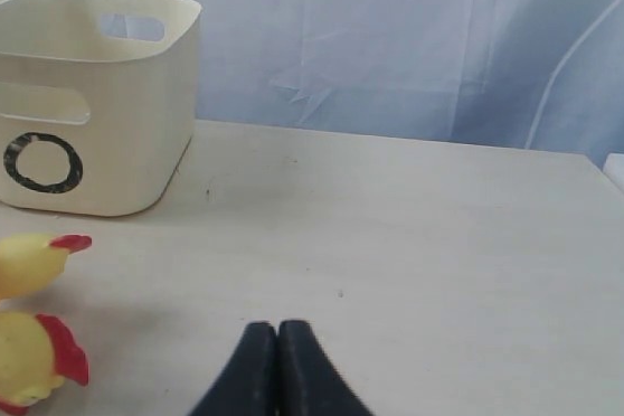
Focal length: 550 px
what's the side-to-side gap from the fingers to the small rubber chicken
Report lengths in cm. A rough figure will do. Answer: left by 14
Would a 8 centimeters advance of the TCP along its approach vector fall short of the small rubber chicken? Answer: yes
